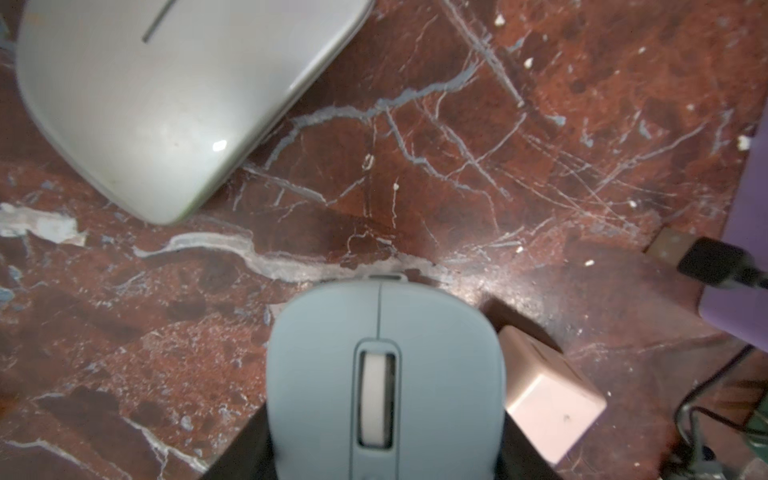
- Do we move right or left to line up with the black USB plug seen at column 697, row 251?
[A] right
[B] left
- [A]
- In camera terms, does the TCP go up or down to point at the black USB plug seen at column 697, row 251?
[A] up
[B] down
- [A]
